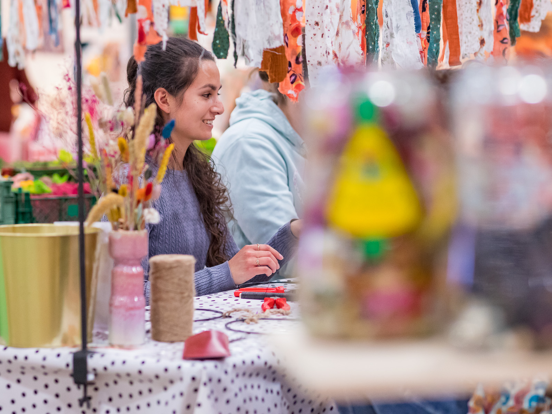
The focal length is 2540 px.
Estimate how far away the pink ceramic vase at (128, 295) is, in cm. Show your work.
Edges: (128, 230), (128, 347)
Physical span ≈ 16.5 cm
Apparent span = 347 − 230 = 117 px
Distance = focal length × physical span / apparent span = 2540 × 16.5 / 117 = 358.2 cm
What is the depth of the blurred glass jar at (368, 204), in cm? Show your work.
Edges: (388, 71), (371, 338)
Physical span ≈ 30.3 cm
Apparent span = √((388 − 371)² + (338 − 71)²) = 268 px
Distance = focal length × physical span / apparent span = 2540 × 30.3 / 268 = 287.2 cm
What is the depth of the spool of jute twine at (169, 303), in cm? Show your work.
Edges: (172, 254), (172, 341)
Physical span ≈ 12.3 cm
Apparent span = 341 − 254 = 87 px
Distance = focal length × physical span / apparent span = 2540 × 12.3 / 87 = 359.1 cm
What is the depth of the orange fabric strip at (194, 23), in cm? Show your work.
Edges: (194, 6), (192, 39)
Physical span ≈ 5.2 cm
Apparent span = √((194 − 192)² + (39 − 6)²) = 33 px
Distance = focal length × physical span / apparent span = 2540 × 5.2 / 33 = 400.2 cm
